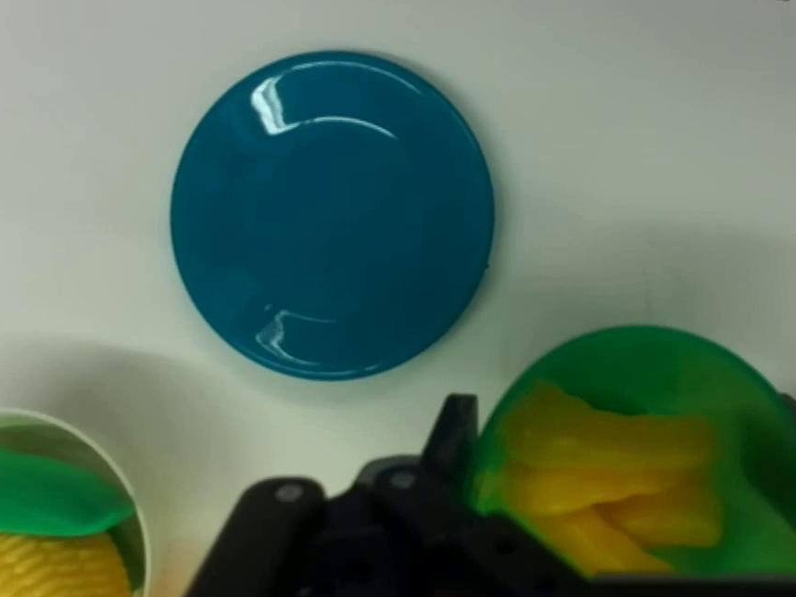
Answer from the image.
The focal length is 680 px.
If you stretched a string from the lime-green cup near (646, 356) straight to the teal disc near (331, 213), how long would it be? Around 10.8cm.
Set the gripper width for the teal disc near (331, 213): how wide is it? Around 9.8cm.
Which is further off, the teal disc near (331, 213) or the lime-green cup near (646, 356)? The teal disc.
